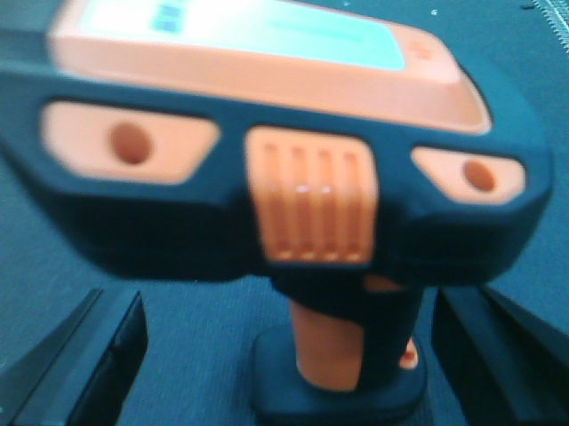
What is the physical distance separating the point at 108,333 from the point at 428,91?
75 millimetres

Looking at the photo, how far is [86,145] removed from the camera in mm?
60

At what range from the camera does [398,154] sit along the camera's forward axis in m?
0.07

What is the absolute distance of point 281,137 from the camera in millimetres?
68

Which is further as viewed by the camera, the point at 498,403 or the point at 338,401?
the point at 338,401

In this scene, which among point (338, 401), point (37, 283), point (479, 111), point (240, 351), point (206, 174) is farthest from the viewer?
point (37, 283)

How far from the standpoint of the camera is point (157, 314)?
24.0 cm

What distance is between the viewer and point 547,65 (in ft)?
1.20

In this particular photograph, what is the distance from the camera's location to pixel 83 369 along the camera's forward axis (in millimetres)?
75

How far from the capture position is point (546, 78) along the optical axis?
13.96 inches

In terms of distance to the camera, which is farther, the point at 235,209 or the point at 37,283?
the point at 37,283

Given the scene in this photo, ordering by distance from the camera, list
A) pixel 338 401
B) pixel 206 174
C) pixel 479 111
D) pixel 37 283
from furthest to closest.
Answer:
pixel 37 283 > pixel 338 401 > pixel 479 111 > pixel 206 174

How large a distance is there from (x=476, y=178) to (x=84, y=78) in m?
0.07

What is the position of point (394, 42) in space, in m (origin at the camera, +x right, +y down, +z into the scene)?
(0.020, -0.028, 0.080)

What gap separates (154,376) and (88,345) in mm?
153

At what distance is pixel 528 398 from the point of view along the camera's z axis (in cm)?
6.9

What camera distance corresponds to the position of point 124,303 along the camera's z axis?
0.310ft

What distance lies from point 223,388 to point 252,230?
0.555 ft

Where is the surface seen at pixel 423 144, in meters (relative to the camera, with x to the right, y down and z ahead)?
(0.024, -0.009, 0.077)

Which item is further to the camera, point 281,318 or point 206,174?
point 281,318

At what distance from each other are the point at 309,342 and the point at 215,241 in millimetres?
95

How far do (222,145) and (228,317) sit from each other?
18.7 cm

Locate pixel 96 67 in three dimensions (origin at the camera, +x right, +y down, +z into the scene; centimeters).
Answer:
(-2.7, -1.9, 6.4)
